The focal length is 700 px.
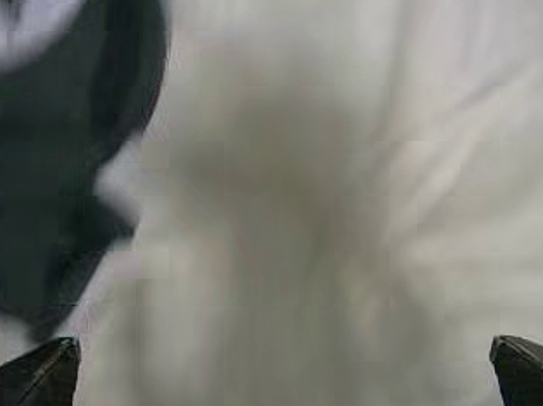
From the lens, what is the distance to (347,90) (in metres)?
0.22

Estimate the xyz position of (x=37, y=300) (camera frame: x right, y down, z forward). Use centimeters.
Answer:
(-6.3, 2.6, 18.1)

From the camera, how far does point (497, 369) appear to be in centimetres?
11.5

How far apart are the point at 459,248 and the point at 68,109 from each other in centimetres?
12.2

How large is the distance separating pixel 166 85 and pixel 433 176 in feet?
0.29

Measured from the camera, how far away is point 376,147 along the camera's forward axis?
217 mm

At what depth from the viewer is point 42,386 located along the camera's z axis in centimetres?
9.0

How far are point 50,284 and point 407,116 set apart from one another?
11.6cm

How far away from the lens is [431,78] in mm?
216

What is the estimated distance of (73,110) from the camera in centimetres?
18.4

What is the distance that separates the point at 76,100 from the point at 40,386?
109 mm

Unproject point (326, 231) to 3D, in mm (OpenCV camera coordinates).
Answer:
(17, 9, 225)

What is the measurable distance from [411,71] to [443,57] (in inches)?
0.42

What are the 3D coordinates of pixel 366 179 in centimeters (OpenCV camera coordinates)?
(2.9, -0.7, 21.8)

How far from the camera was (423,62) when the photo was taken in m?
0.22

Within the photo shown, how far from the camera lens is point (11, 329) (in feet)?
0.62

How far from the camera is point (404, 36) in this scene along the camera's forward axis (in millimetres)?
216
